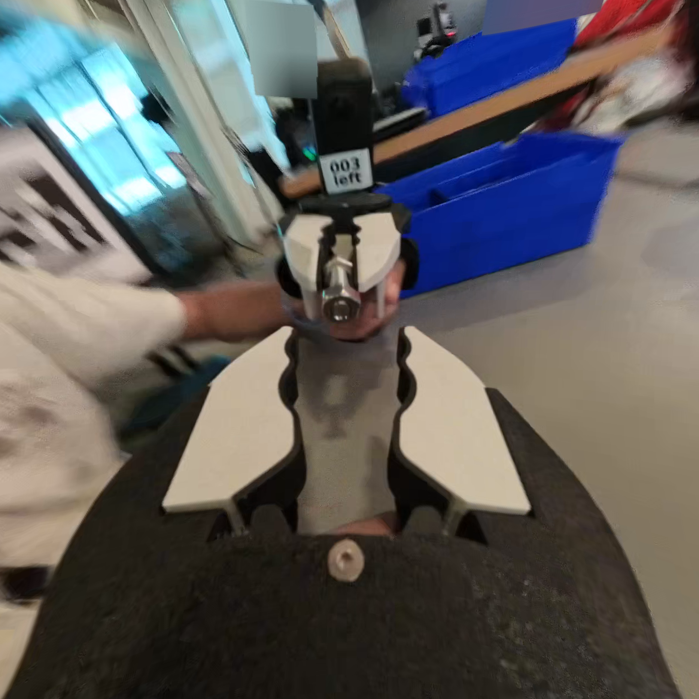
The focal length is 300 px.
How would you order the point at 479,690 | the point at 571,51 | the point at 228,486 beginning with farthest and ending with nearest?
1. the point at 571,51
2. the point at 228,486
3. the point at 479,690

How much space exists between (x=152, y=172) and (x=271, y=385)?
5.420m

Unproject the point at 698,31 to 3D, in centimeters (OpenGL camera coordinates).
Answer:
(106.3, 96.5, -92.5)

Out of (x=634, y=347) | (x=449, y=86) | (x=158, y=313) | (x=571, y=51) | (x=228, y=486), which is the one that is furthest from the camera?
(x=571, y=51)

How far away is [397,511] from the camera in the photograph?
7.50 inches

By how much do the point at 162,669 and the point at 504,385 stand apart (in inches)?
9.90

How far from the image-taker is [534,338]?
0.884ft

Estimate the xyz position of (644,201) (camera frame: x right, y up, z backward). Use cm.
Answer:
(37.9, 18.8, -38.8)

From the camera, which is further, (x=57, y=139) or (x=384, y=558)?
(x=57, y=139)

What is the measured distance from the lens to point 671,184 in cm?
40.0

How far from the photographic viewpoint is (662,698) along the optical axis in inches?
1.54

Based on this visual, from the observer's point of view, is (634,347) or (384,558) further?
(634,347)

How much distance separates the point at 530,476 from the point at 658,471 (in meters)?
0.169

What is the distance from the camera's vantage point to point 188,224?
13.338 ft

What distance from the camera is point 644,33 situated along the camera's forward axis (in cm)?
54.0

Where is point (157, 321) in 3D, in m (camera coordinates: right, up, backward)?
(-0.269, 0.039, -0.423)

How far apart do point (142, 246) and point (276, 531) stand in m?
0.751

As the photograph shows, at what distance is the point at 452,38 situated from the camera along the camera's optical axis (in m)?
0.860

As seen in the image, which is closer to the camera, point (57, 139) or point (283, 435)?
point (283, 435)

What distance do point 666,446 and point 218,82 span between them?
5727mm

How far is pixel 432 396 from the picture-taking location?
0.290 feet

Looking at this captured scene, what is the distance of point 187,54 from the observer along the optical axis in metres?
3.866

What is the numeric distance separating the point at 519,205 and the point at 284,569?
377 millimetres
